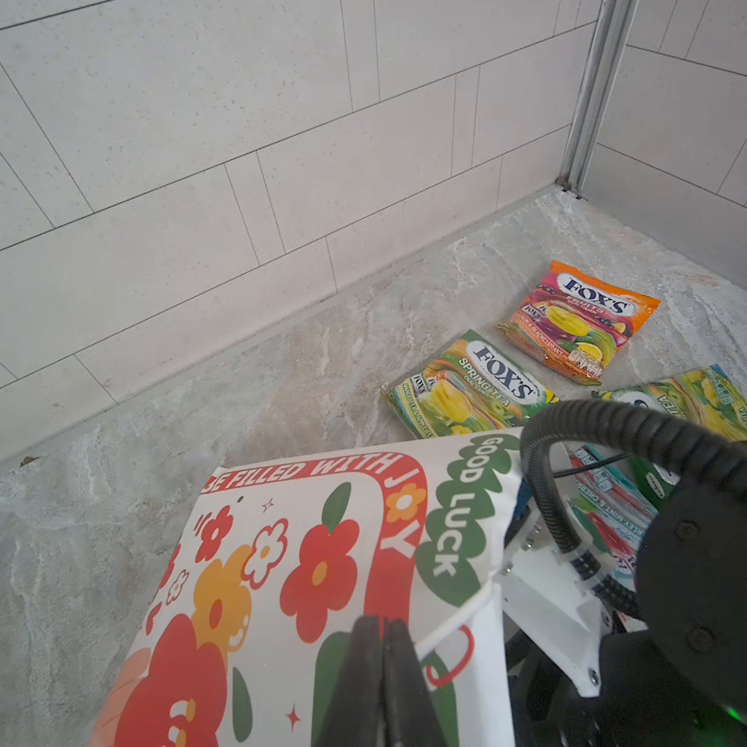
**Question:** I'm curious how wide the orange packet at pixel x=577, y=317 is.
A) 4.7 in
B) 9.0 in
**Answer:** A

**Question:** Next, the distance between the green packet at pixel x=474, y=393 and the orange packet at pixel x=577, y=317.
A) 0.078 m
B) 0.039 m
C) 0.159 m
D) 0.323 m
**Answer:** C

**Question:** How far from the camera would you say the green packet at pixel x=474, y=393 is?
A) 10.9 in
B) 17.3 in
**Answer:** B

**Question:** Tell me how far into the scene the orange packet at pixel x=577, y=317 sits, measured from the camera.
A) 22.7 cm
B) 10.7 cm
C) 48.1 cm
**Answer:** C

